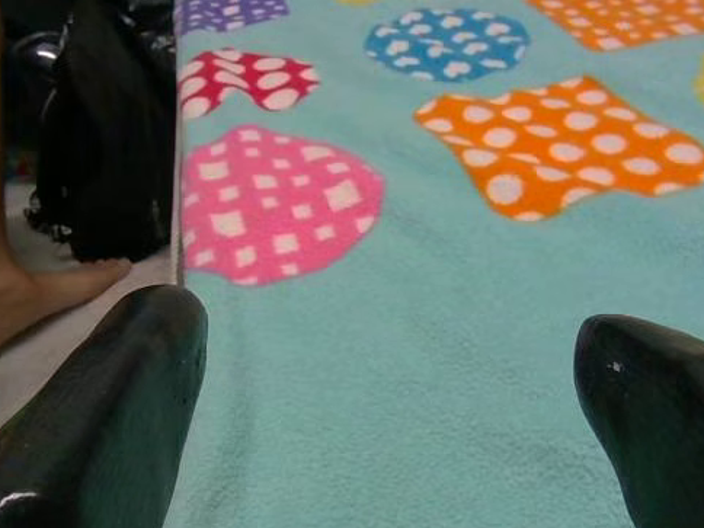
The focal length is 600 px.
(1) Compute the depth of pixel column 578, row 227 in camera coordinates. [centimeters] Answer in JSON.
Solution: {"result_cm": 29.2}
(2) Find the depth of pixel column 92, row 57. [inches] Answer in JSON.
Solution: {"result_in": 31.0}
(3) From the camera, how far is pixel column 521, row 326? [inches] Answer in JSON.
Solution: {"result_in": 9.7}
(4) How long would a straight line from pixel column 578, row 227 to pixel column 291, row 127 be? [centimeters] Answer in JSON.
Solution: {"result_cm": 19.4}
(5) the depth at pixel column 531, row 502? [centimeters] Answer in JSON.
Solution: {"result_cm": 19.1}
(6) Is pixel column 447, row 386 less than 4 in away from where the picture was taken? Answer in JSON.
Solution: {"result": false}
